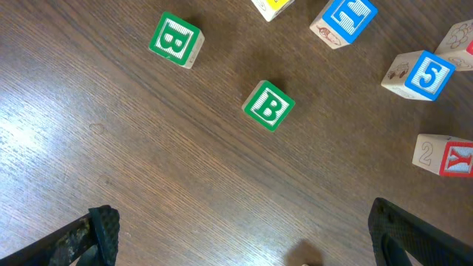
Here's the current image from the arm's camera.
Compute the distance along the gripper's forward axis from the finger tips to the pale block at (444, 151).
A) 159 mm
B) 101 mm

B

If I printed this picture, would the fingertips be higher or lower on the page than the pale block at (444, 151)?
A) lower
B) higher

A

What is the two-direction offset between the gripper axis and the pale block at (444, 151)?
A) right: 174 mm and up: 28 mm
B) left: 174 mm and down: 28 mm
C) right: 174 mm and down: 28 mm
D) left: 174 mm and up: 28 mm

C

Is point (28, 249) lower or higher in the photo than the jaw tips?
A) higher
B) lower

B

